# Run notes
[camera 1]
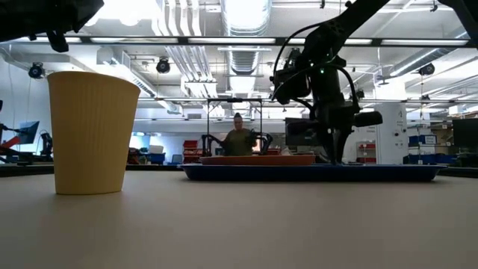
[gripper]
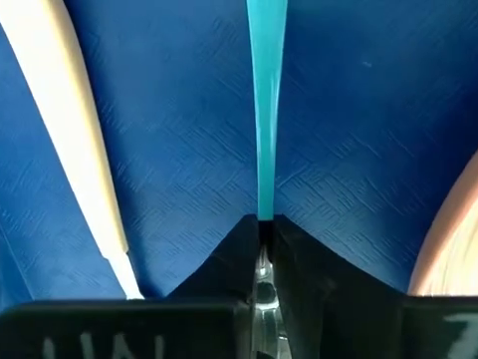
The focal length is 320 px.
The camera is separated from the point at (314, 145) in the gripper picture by 4.4 in.
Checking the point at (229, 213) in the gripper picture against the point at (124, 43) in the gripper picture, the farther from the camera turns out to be the point at (229, 213) in the gripper picture.
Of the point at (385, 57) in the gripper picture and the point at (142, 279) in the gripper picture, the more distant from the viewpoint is the point at (142, 279) in the gripper picture.
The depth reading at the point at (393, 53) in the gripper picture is 3.8 in.
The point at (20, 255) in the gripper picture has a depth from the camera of 6.1 in.
